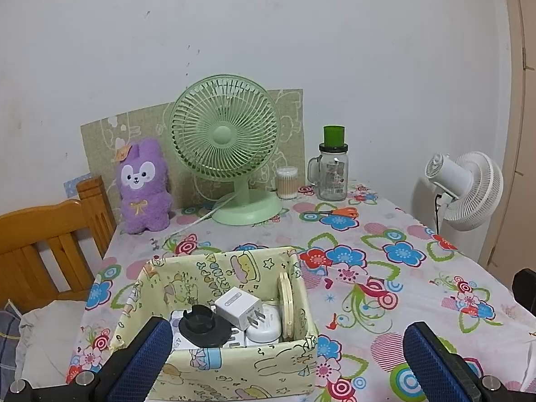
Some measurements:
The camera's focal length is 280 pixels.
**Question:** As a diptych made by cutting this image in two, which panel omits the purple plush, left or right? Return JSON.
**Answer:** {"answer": "right"}

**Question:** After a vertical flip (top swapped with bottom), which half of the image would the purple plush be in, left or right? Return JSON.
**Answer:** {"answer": "left"}

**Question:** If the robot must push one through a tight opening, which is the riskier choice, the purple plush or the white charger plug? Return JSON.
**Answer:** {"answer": "the purple plush"}

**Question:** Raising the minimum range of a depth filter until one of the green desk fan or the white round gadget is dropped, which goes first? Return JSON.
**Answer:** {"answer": "the white round gadget"}

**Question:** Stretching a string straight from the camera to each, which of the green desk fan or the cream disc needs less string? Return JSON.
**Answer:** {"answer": "the cream disc"}

